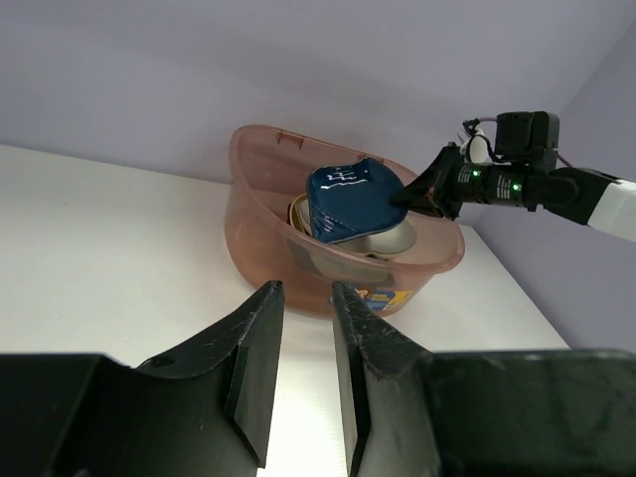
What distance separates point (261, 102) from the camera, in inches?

Close to 27.4 inches.

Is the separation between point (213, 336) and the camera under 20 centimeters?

yep

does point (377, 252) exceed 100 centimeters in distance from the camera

nope

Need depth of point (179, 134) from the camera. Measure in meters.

About 0.691 meters.

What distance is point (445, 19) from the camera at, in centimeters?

It's about 68.9 centimeters away.

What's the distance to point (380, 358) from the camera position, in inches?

Approximately 2.9 inches.

